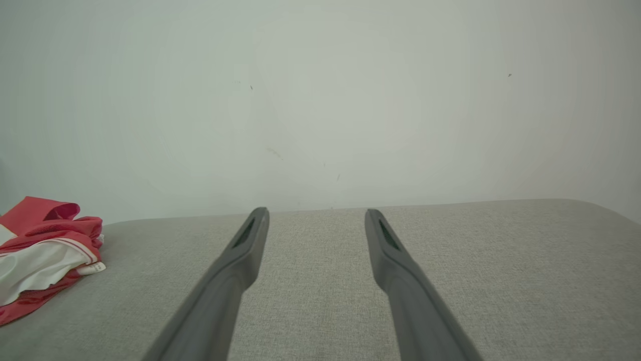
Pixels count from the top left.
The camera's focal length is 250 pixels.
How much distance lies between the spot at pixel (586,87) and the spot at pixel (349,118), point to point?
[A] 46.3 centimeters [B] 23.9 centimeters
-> A
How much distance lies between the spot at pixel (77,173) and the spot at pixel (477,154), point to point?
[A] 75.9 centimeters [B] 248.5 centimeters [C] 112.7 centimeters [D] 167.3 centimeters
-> C
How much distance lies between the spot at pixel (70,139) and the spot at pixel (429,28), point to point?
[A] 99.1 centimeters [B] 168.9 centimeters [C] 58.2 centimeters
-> A
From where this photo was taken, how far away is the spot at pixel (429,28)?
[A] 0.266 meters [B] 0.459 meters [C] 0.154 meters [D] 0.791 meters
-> B
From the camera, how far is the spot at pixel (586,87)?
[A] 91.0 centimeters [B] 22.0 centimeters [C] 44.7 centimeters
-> C
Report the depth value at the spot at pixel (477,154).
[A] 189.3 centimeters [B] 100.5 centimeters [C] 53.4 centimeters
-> C
